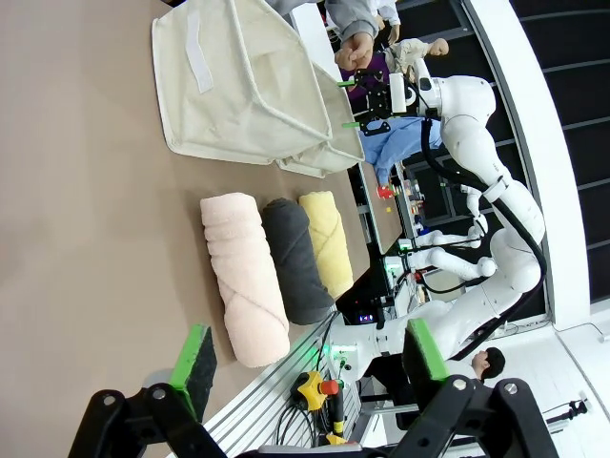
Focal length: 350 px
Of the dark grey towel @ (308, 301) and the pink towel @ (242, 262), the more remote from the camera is the dark grey towel.
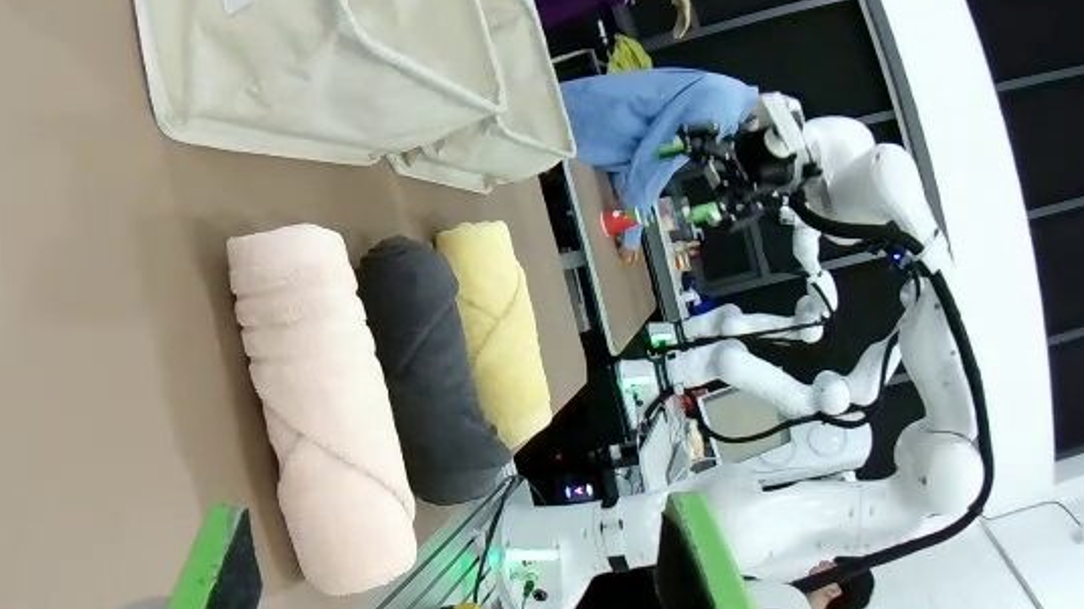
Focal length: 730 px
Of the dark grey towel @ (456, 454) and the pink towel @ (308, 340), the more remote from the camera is the dark grey towel.
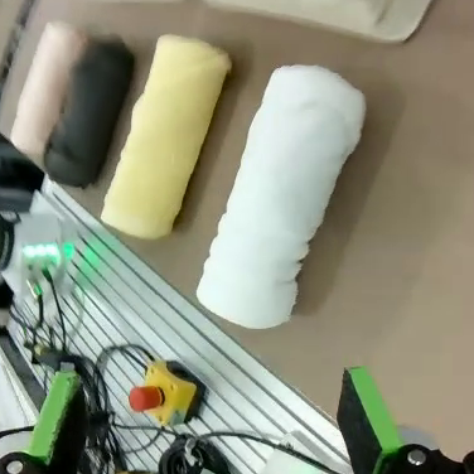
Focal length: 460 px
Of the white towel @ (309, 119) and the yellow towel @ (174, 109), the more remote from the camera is the yellow towel.
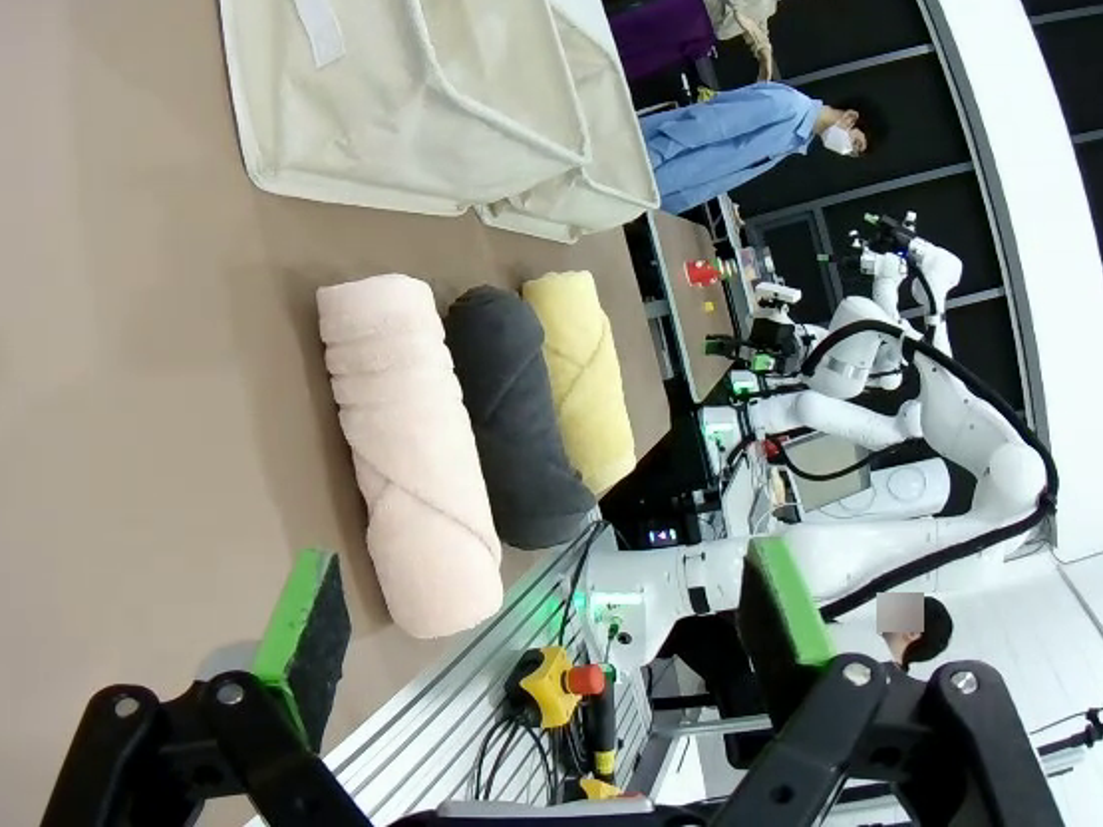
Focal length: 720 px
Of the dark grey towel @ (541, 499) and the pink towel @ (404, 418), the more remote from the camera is the dark grey towel.
